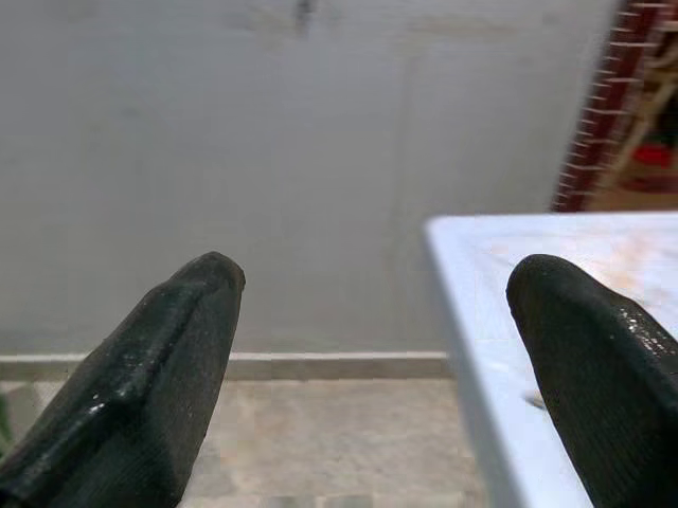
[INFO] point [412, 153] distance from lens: 816 millimetres
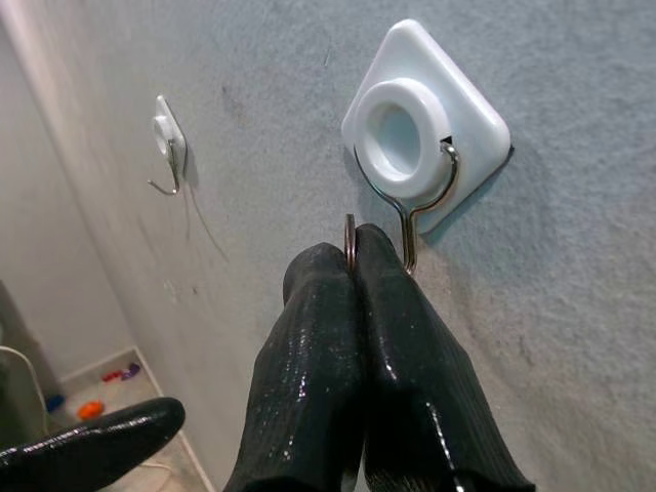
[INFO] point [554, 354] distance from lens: 107 millimetres
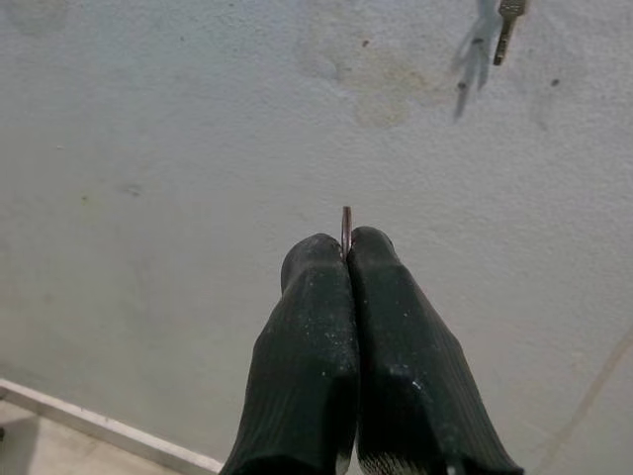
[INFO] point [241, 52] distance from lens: 299 millimetres
